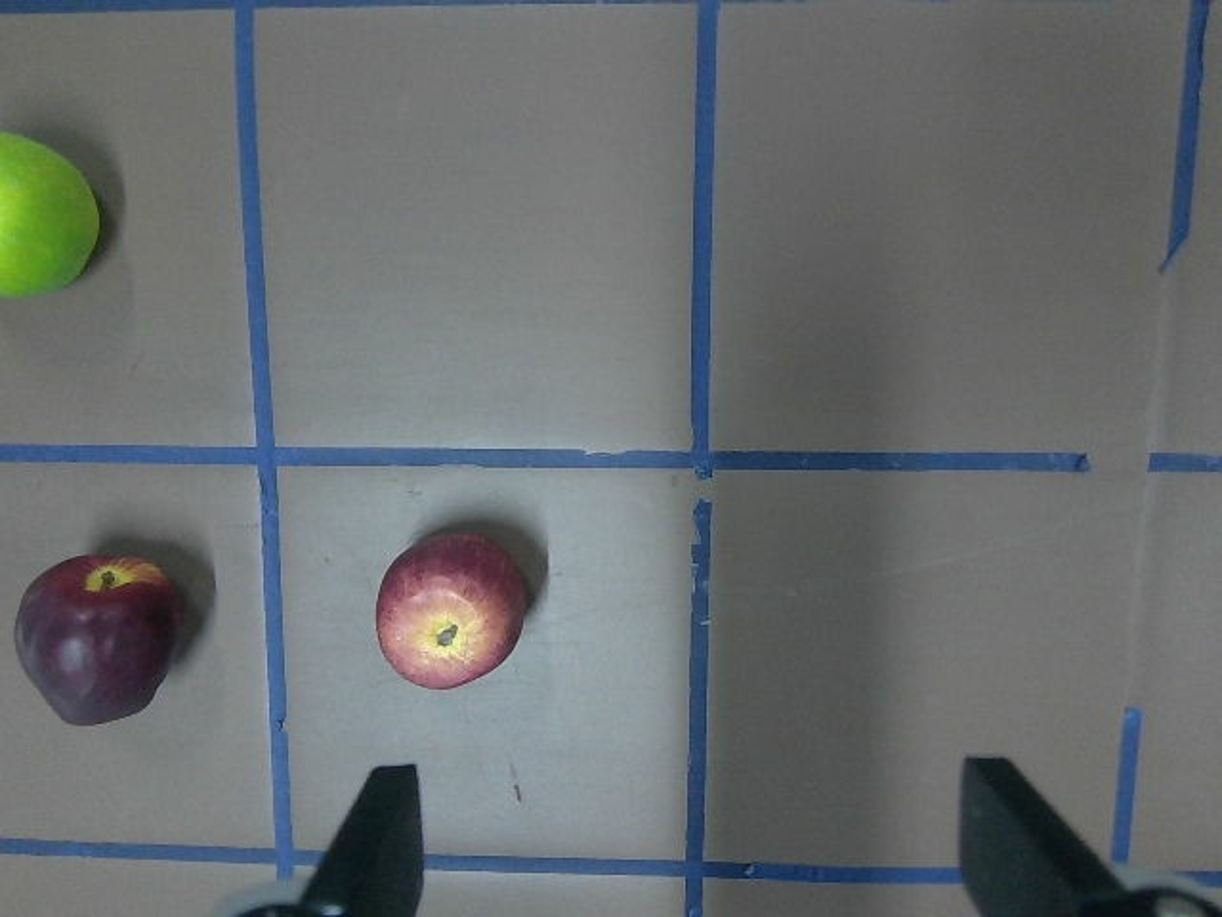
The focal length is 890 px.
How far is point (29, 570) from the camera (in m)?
0.491
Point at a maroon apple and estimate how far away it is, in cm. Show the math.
Position in the image: (96, 637)
Opposite edges: (101, 554), (101, 723)
Size in pixels = 723 - 554 = 169 px
Real size ≈ 8.3 cm
Depth = focal length · real size / size in pixels = 890 · 8.3 / 169 = 43.7 cm
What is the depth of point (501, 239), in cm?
45.1
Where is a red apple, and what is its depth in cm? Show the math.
Position in the image: (453, 608)
Opposite edges: (452, 533), (452, 688)
Size in pixels = 688 - 533 = 155 px
Real size ≈ 7.5 cm
Depth = focal length · real size / size in pixels = 890 · 7.5 / 155 = 43.1 cm
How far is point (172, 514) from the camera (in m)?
0.481
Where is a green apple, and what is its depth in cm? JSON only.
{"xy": [35, 214], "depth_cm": 40.9}
